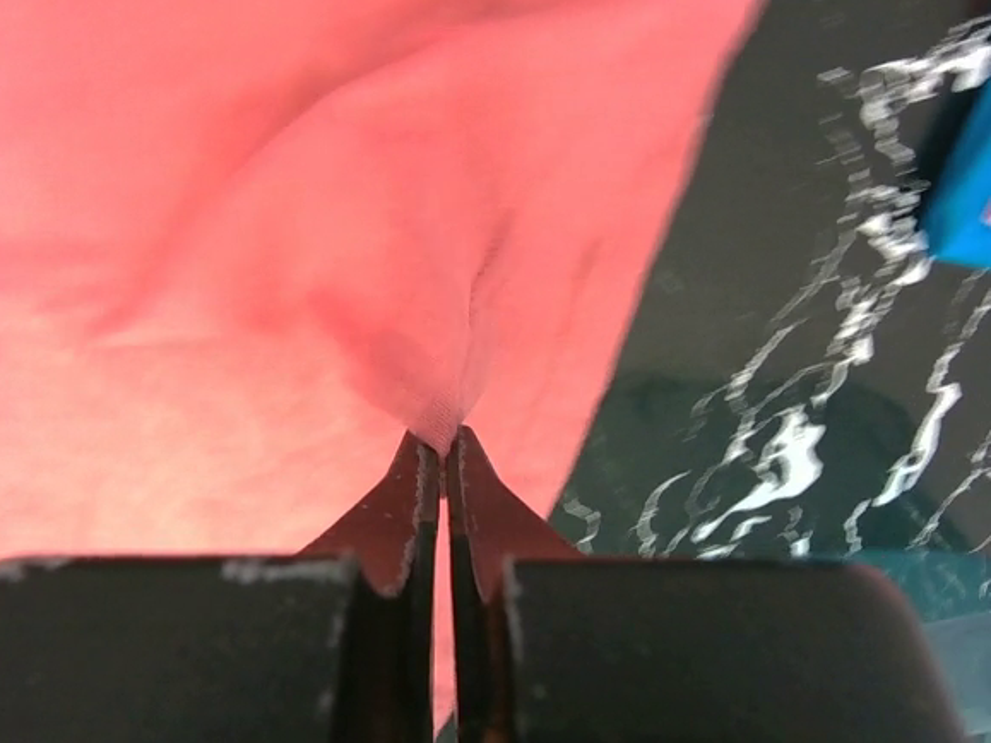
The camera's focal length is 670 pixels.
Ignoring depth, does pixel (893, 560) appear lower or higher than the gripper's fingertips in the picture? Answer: lower
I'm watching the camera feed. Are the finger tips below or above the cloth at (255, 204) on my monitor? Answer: below
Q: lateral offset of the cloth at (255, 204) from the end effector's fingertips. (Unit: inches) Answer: left 1.7 inches
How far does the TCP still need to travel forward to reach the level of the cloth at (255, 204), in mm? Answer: 48 millimeters
